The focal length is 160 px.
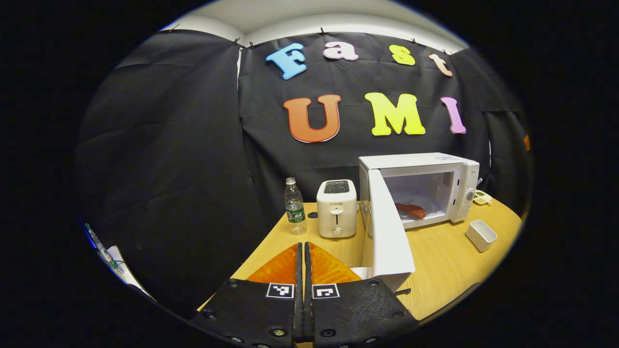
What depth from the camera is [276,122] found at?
76.9 cm

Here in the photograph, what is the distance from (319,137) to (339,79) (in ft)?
1.371

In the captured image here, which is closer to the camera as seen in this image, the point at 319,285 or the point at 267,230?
the point at 319,285

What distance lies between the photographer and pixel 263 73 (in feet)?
2.359

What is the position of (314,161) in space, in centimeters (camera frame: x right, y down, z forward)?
(2.9, -8.6, 79.4)

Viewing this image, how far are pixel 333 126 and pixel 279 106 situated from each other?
0.325 m

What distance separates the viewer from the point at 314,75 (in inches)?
27.90

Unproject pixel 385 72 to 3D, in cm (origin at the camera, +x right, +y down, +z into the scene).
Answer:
(46.3, -70.8, 64.5)

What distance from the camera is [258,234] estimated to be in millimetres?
825

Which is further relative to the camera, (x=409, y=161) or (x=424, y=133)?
(x=424, y=133)

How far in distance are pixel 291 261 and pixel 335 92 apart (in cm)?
86.9

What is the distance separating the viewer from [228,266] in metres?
0.635

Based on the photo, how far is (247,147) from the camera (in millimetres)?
785

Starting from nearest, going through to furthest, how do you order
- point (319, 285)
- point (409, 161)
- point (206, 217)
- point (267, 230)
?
point (319, 285) < point (409, 161) < point (206, 217) < point (267, 230)

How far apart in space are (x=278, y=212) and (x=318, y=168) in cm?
37.8

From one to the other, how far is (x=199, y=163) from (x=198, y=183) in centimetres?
10.4

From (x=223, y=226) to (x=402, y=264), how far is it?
2.600 ft

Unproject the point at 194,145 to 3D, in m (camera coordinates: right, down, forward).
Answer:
(-0.514, -0.154, 0.544)

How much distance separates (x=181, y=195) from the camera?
496 millimetres

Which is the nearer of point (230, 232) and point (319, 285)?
point (319, 285)

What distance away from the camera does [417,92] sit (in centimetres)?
63.8

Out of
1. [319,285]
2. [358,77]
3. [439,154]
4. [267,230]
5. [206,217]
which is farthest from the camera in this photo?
[267,230]

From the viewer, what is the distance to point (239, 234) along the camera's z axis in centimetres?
72.6
